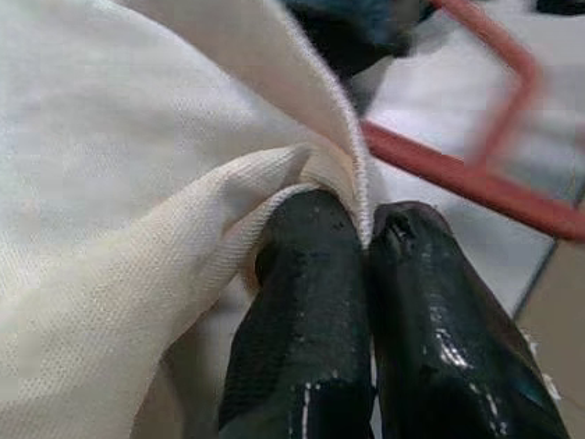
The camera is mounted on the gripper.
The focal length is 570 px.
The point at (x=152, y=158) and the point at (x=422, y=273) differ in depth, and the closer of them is the point at (x=422, y=273).
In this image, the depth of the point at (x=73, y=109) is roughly 12cm.
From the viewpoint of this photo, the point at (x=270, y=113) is 10cm away.
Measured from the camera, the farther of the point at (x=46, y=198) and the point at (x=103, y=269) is the point at (x=46, y=198).
